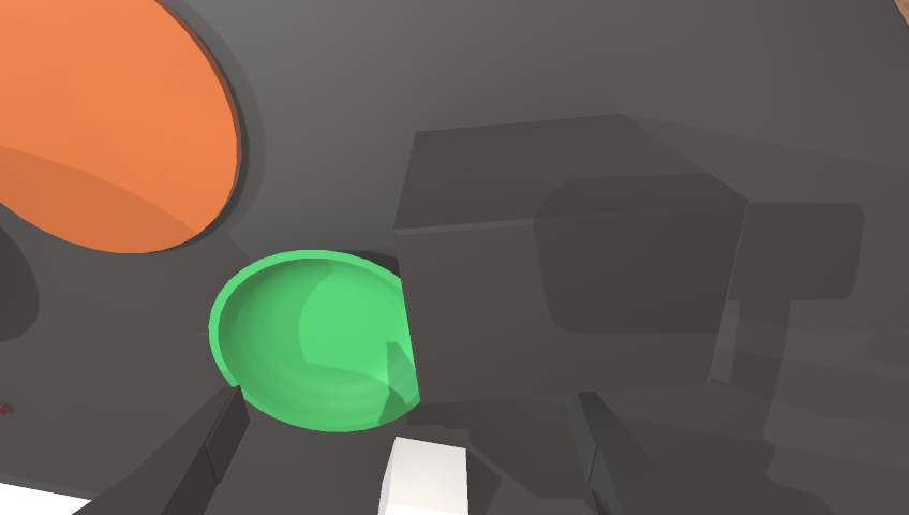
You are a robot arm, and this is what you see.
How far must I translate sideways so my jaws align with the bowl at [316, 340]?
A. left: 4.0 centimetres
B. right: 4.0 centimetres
A. left: 4.0 centimetres

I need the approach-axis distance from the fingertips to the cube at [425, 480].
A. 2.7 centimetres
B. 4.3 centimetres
B. 4.3 centimetres

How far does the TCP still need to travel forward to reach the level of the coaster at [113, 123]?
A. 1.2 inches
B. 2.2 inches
B. 2.2 inches

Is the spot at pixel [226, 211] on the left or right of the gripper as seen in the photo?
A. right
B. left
B. left

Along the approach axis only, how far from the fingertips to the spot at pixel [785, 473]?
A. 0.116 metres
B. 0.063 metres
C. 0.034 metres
B. 0.063 metres

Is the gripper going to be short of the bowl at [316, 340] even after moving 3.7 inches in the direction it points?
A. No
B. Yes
A. No

